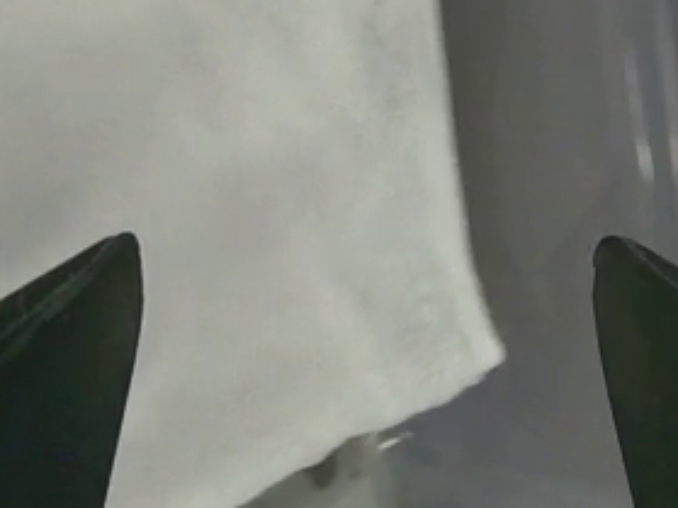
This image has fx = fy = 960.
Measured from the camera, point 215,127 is 20 centimeters away.
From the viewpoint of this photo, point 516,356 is 25 centimeters away.
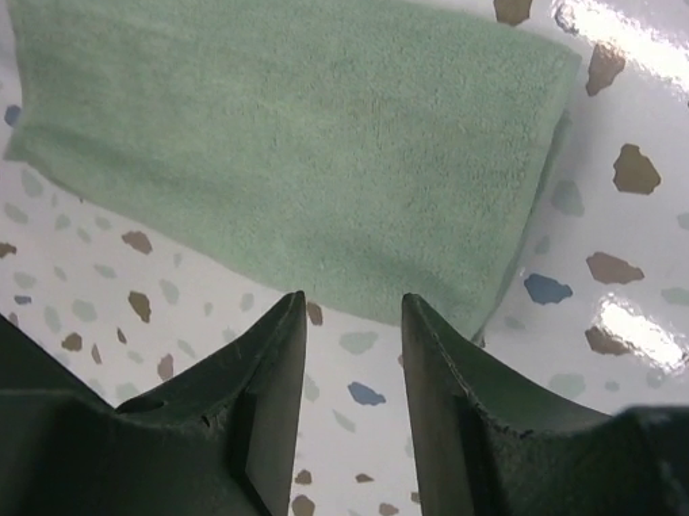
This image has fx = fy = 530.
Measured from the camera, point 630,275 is 20 centimeters away.
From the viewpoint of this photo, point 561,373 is 22 centimeters away.
